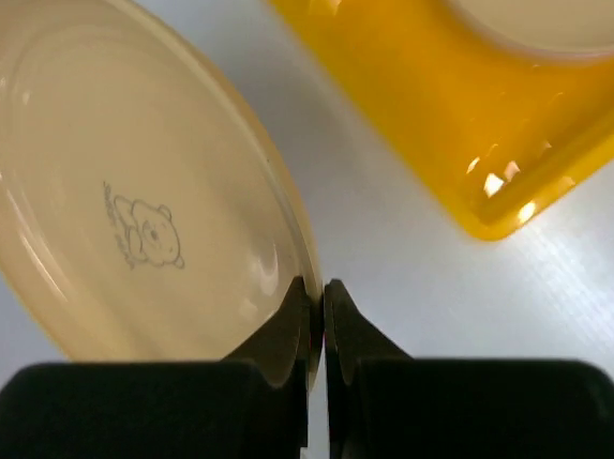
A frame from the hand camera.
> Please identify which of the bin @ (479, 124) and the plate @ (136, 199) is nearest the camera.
The plate.
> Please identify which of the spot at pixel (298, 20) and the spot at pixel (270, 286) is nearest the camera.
The spot at pixel (270, 286).
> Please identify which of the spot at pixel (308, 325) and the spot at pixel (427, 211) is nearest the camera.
The spot at pixel (308, 325).
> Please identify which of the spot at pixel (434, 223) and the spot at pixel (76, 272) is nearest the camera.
The spot at pixel (76, 272).
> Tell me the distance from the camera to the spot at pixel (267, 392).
4.2 centimetres.
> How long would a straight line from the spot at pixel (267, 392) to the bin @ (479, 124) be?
30.3 centimetres.
